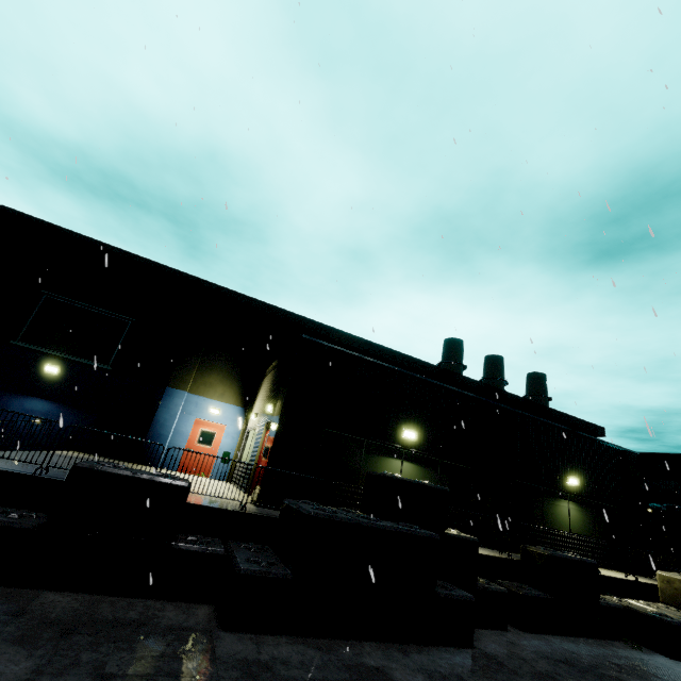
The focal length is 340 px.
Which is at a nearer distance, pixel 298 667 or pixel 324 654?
pixel 298 667

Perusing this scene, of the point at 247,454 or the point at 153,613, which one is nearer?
the point at 153,613

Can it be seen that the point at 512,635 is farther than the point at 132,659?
Yes

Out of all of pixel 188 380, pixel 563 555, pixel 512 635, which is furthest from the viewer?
pixel 188 380

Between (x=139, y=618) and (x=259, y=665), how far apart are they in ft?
6.46

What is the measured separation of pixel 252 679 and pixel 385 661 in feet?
7.64

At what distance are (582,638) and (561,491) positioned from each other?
19.4 feet

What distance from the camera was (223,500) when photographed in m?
8.80

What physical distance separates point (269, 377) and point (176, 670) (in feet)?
39.1

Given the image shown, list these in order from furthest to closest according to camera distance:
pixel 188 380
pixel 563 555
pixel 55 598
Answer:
pixel 188 380 → pixel 563 555 → pixel 55 598

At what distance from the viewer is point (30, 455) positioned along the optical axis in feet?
30.5

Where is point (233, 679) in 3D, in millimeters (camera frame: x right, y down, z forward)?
(-1292, 4094, 4113)

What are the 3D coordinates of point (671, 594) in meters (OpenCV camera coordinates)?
(11.23, 8.60, 11.54)

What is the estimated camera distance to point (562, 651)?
24.7 ft

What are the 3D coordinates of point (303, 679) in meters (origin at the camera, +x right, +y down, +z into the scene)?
(-0.48, 4.40, 4.42)

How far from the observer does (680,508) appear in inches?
1125

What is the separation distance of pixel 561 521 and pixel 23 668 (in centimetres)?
1601

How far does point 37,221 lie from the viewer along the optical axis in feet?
51.0

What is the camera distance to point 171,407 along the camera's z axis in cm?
1602

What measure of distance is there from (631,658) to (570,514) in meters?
6.12

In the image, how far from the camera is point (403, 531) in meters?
6.80

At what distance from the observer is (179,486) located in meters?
6.35

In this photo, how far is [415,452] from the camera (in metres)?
11.7
